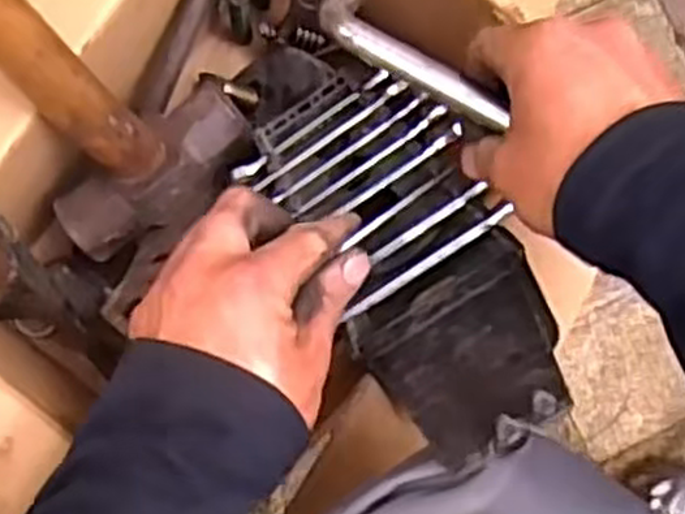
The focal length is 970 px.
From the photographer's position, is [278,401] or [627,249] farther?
[278,401]

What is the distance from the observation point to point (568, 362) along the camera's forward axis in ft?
2.35

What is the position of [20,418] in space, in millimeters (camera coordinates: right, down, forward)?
(-156, 78, 460)

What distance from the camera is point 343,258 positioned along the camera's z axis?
44.8cm

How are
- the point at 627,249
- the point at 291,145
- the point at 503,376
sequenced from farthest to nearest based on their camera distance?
the point at 291,145, the point at 503,376, the point at 627,249

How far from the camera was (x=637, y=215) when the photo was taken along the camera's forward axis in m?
0.34

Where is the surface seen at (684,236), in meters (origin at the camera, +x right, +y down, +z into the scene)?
(0.111, -0.007, 0.325)

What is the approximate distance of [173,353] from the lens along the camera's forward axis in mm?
400

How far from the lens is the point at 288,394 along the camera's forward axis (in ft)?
1.31

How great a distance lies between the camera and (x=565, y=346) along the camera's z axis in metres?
0.72

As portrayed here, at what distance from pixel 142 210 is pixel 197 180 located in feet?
0.12

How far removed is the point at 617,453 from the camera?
2.357ft

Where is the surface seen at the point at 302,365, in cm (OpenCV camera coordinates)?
(-1.7, 4.6, 41.2)

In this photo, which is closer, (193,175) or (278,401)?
(278,401)

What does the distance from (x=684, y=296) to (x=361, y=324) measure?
192 mm

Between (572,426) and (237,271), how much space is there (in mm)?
399

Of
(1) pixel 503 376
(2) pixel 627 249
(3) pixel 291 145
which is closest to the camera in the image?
(2) pixel 627 249

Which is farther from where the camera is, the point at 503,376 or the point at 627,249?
the point at 503,376

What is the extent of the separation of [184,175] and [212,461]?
8.18 inches

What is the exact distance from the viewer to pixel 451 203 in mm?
475

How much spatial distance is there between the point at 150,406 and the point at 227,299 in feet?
0.18

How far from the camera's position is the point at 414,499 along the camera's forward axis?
359mm

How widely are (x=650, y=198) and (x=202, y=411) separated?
0.18 metres
